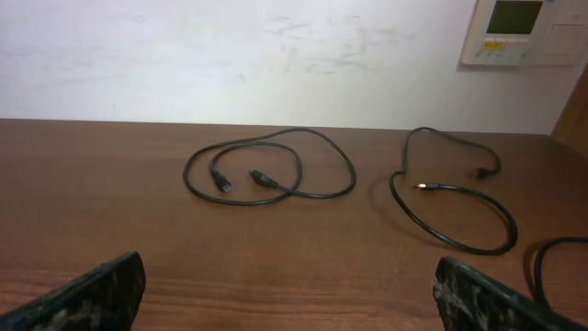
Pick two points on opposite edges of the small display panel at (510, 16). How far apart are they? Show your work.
True size ≈ 7.7 cm
Endpoints: (492, 16), (537, 18)
Size in the image = √((537 − 492)² + (18 − 16)²) = 45 px
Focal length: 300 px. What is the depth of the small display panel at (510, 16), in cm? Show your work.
Distance = focal length × true size / size in the image = 300 × 7.7 / 45 = 51.3 cm
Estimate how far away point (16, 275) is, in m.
0.291
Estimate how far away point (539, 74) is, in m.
0.569
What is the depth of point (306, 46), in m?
0.547
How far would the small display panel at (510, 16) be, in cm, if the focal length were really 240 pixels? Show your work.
Distance = focal length × true size / size in the image = 240 × 7.7 / 45 = 41.1 cm
